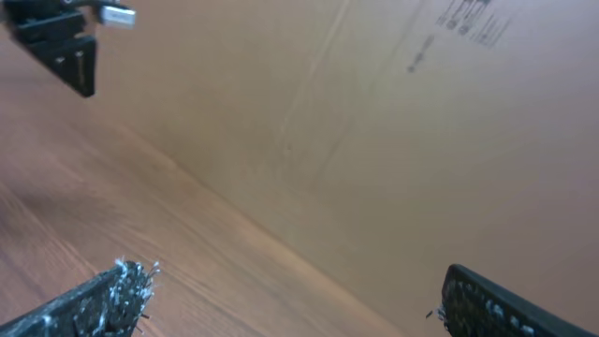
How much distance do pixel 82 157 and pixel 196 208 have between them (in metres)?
0.292

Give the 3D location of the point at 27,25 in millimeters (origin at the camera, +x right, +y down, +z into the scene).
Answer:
(-282, -148, 316)

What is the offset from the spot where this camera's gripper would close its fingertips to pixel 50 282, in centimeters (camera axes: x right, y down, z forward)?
(-37.7, 14.1, 36.5)

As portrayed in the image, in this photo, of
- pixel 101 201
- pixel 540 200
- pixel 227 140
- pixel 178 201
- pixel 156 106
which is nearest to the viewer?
pixel 540 200

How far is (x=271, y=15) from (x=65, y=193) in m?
0.582

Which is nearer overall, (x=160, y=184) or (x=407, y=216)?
(x=407, y=216)

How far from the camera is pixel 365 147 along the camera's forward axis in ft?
2.216

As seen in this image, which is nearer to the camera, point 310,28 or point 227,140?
point 310,28

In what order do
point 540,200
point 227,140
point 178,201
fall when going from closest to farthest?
point 540,200, point 178,201, point 227,140

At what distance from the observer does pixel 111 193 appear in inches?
26.42

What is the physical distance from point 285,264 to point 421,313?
1.106 feet

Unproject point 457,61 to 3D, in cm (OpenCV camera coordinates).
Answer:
(30.4, -20.0, 57.1)

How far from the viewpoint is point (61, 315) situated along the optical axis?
0.062m

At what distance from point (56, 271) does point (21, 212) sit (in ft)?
0.487

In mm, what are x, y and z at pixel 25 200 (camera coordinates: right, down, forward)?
(-501, 62, 556)

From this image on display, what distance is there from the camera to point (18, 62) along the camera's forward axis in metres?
0.875

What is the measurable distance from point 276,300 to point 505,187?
1.676 feet

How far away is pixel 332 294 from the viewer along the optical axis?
2.396ft

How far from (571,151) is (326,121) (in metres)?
0.456

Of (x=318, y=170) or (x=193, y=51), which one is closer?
(x=318, y=170)

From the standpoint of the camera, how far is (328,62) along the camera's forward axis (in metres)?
0.668

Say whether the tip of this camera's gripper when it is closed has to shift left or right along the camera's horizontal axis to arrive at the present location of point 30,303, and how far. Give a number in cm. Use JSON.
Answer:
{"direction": "left", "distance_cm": 37.7}

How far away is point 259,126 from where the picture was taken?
76.8 cm

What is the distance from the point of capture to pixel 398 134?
642mm

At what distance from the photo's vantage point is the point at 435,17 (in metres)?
0.570

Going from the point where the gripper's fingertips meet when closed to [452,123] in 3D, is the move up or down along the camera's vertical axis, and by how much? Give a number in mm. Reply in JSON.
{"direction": "up", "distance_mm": 122}

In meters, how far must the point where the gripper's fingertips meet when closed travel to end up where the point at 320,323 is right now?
0.619
